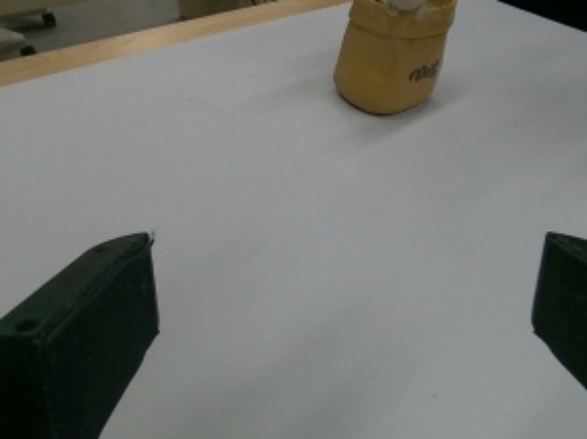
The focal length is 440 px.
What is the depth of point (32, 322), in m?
0.062
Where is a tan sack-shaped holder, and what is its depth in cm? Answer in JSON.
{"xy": [392, 46], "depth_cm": 30.0}
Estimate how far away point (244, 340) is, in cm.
19.5
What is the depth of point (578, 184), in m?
0.290
